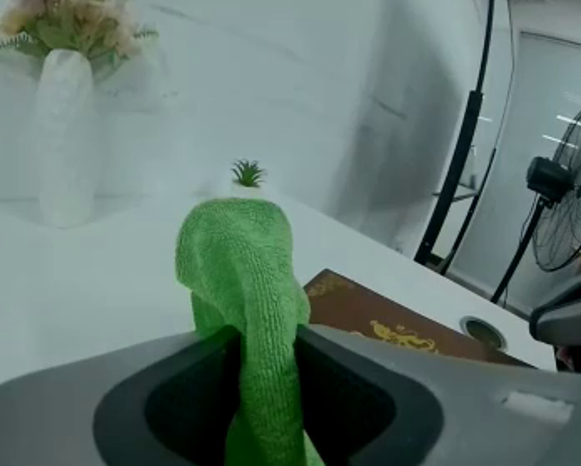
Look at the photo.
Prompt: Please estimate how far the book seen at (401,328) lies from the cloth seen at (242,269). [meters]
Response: 0.142

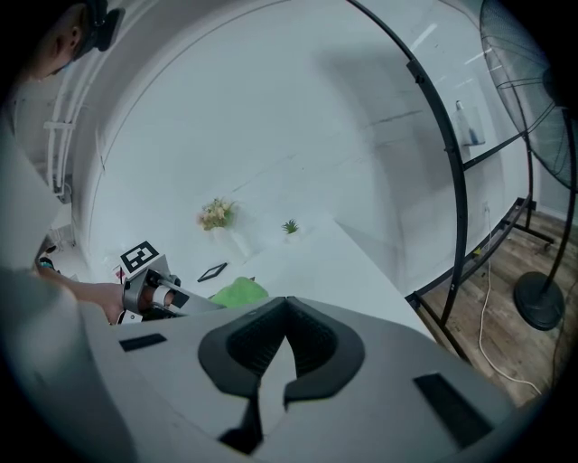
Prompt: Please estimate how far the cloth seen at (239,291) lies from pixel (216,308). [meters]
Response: 0.045

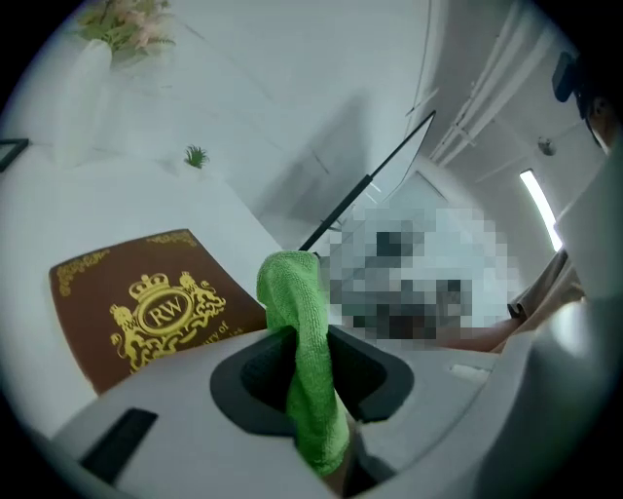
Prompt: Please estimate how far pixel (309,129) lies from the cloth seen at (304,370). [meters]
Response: 0.752

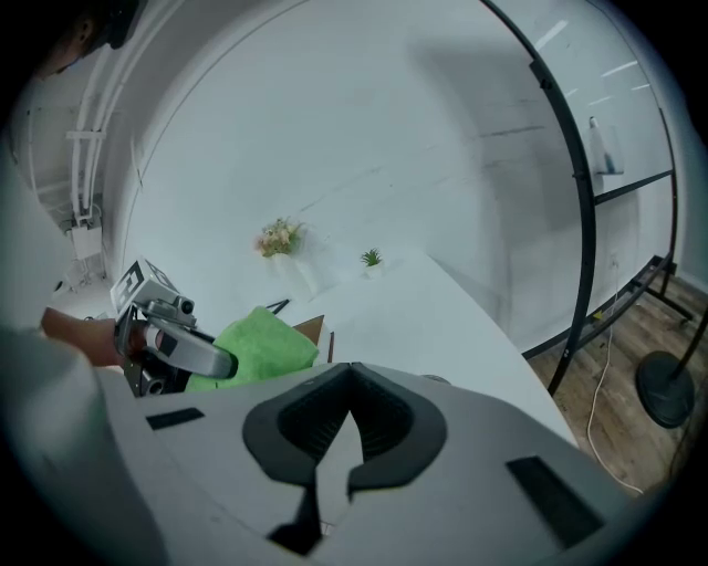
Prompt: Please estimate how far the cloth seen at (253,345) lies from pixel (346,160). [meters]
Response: 0.574

